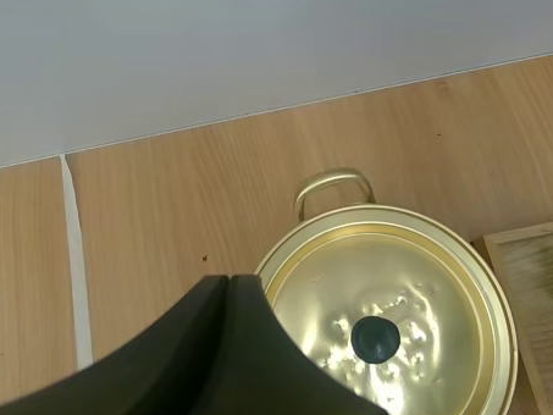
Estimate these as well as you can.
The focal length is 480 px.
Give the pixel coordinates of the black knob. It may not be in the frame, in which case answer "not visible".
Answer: (375, 338)
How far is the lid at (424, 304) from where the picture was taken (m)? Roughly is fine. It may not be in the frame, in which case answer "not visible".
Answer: 0.30 m.
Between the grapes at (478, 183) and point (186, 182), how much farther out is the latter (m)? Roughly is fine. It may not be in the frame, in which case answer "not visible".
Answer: not visible
